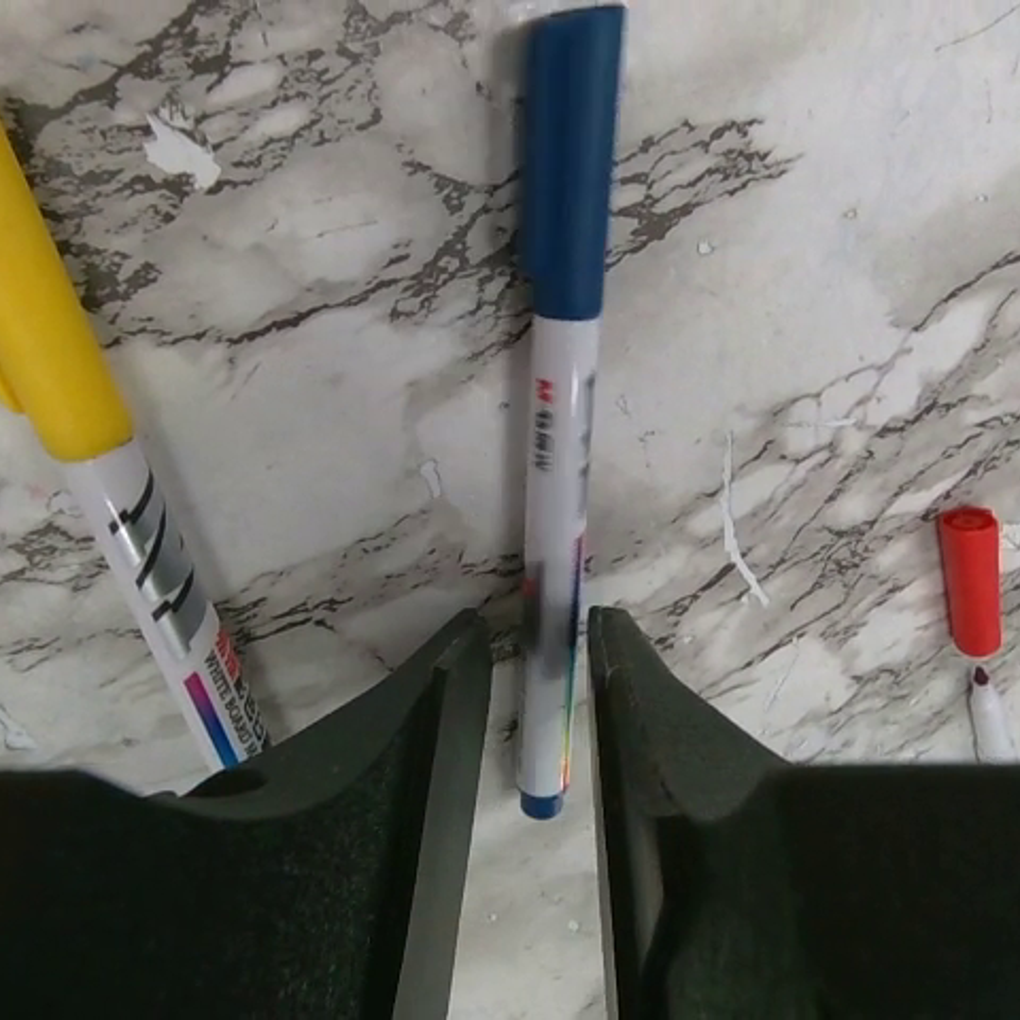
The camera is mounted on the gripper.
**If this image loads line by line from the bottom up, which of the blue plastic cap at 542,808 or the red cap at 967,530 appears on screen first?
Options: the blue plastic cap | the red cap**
the blue plastic cap

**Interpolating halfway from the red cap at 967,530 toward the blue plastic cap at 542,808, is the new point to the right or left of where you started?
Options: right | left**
left

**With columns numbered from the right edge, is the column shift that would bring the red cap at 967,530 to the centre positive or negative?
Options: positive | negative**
positive

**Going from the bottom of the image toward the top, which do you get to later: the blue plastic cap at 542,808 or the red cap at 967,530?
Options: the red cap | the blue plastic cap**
the red cap

